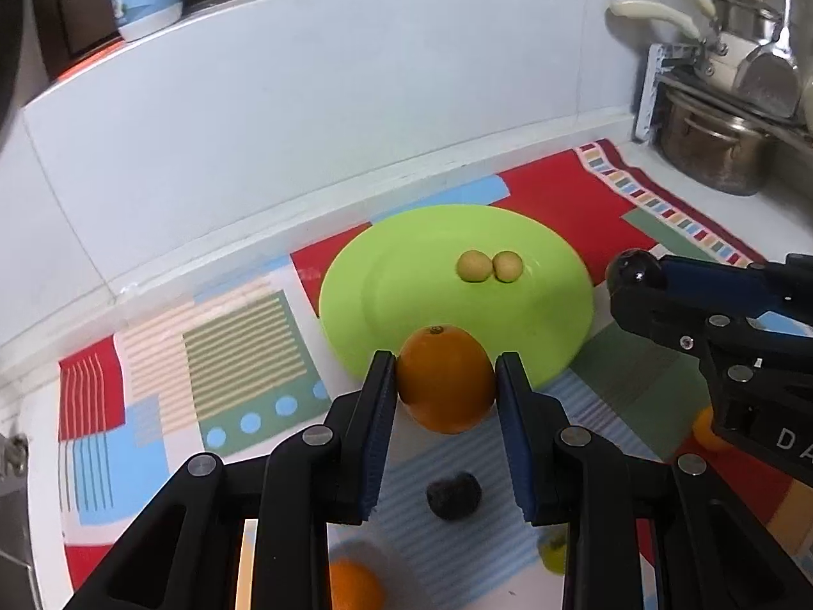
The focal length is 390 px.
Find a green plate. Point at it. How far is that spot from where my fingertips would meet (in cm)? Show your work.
Where the fingertips would meet: pixel (445, 365), depth ≈ 13.1 cm
Green plate: pixel (391, 283), depth ≈ 33.1 cm
Forward = object depth − fingertip depth = 33.1 − 13.1 = 20.0 cm
Right of the fingertips ≈ -4.5 cm
Down from the fingertips ≈ -1.7 cm
Straight-line distance = √(forward² + right² + down²) = √(20.0² + (-4.5)² + (-1.7)²) = 20.6 cm
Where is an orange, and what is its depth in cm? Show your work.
Pixel: (444, 372)
Edge pixels: (402, 400), (487, 357)
Size in the image = √((487 − 402)² + (400 − 357)²) = 95 px
True size ≈ 2.9 cm
Depth = focal length × true size ÷ size in the image = 390 × 2.9 ÷ 95 = 11.9 cm
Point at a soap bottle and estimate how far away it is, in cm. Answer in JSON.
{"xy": [157, 11], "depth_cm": 18.7}
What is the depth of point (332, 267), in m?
0.327
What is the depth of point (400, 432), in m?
0.238
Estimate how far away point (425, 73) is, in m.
0.338
